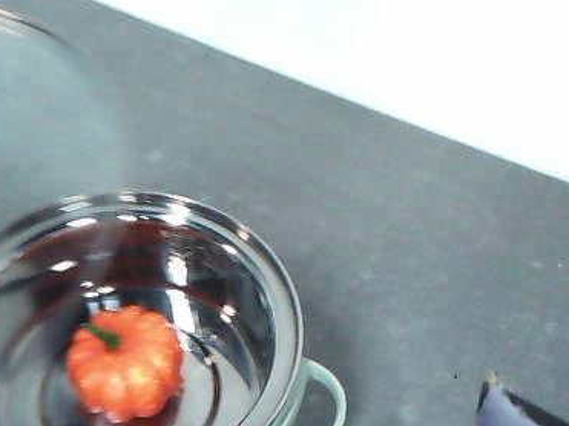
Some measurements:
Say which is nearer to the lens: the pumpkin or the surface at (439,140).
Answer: The pumpkin is closest.
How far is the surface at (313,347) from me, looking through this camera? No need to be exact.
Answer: Maybe 593 millimeters.
